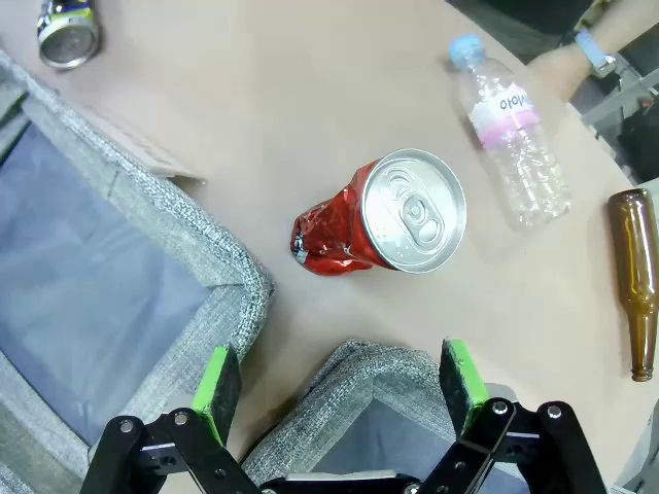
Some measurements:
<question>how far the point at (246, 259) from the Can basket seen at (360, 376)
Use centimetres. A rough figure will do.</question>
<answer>8 centimetres</answer>
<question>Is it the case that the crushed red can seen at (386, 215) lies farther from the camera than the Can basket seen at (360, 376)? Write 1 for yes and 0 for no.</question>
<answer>0</answer>
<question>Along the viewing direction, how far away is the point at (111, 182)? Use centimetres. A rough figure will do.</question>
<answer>22 centimetres</answer>
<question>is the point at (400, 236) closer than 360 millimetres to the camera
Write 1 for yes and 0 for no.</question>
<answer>1</answer>
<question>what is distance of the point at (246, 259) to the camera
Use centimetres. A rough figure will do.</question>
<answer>15 centimetres</answer>
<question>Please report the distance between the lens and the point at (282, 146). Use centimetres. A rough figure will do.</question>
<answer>27 centimetres</answer>
